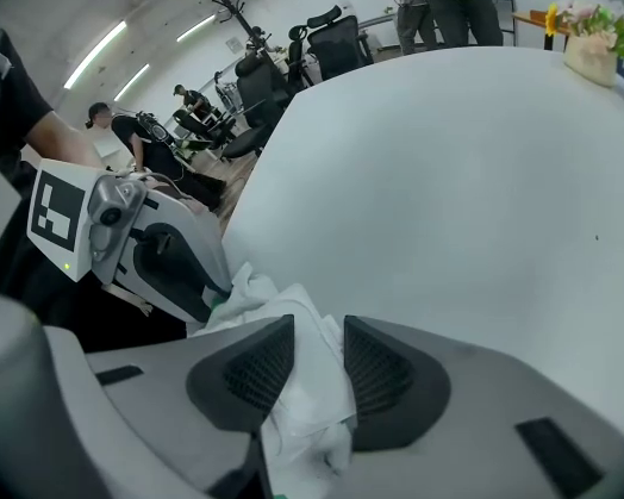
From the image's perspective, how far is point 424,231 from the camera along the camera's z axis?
12.5 cm

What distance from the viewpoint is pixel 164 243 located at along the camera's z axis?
160mm

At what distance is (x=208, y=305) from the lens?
6.56 inches

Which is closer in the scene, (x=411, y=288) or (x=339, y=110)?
(x=411, y=288)

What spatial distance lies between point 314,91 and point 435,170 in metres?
0.392

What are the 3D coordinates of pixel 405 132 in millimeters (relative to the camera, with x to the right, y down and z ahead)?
(110, -136, 172)

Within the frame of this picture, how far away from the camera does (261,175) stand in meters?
0.277

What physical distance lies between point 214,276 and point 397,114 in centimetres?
29.2

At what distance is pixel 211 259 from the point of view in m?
0.152

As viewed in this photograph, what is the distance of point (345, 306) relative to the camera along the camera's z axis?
0.131m

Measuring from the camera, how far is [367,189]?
0.168 meters

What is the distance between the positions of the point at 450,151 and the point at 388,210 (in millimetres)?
92

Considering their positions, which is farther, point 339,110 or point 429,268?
point 339,110

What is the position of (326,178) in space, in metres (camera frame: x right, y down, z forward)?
(0.017, -0.084, 0.202)

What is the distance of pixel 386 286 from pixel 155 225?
0.657 ft

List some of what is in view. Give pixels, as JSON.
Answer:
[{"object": "white wrapper", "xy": [299, 391]}, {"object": "flower pot", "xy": [598, 42]}]

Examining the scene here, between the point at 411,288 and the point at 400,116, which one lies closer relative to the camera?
the point at 411,288

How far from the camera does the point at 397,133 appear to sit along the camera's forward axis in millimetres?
177
